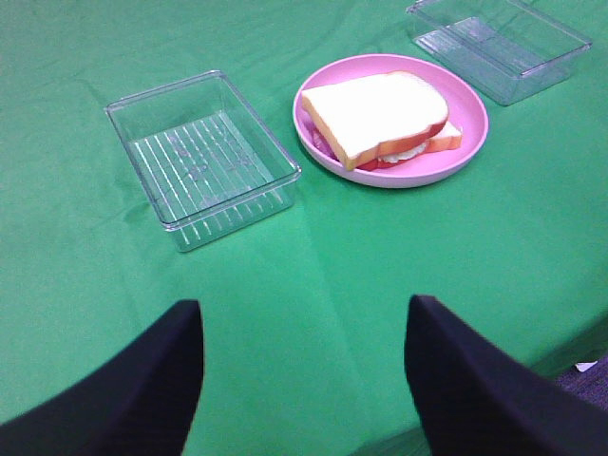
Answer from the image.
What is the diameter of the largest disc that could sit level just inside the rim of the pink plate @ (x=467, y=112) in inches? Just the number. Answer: 8
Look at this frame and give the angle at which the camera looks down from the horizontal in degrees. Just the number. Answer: 52
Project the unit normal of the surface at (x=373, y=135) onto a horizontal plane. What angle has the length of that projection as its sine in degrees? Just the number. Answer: 2
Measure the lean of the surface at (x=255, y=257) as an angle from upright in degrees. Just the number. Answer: 90
